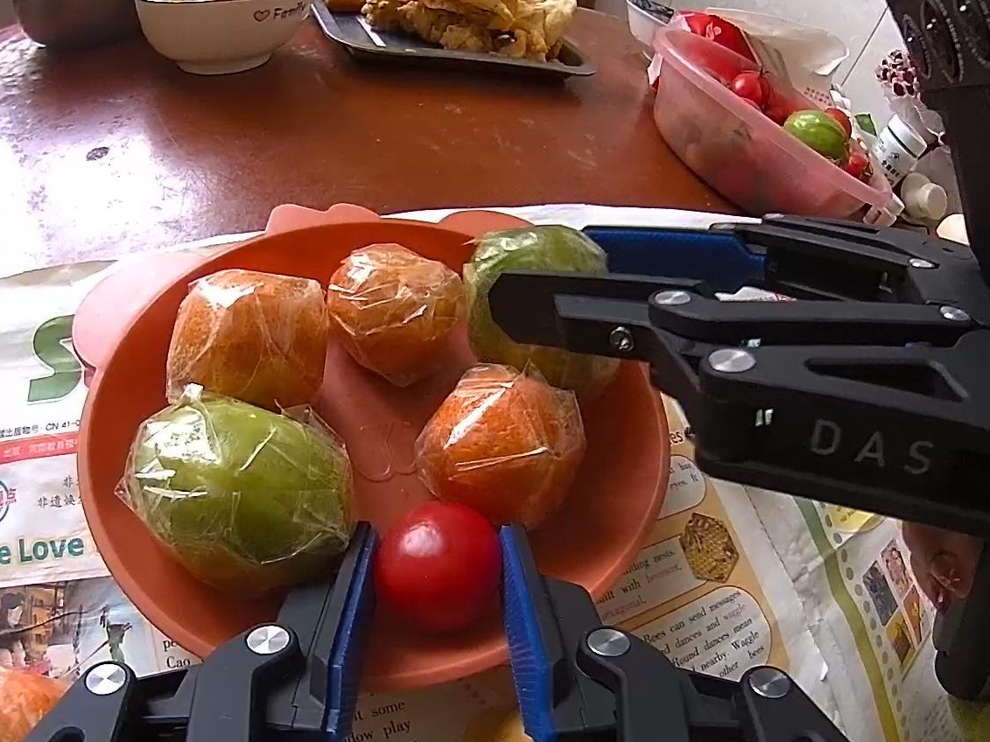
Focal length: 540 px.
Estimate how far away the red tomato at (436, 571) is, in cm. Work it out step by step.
Physical size ≈ 2.8 cm
Edges: (432, 630), (443, 501)
Apparent size = √((443 - 432)² + (630 - 501)²) = 129 px
Distance from the camera = focal length · physical size / apparent size = 540 · 2.8 / 129 = 11.7 cm
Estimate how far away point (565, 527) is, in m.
0.142
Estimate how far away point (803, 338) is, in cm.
7.7
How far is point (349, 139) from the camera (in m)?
0.240
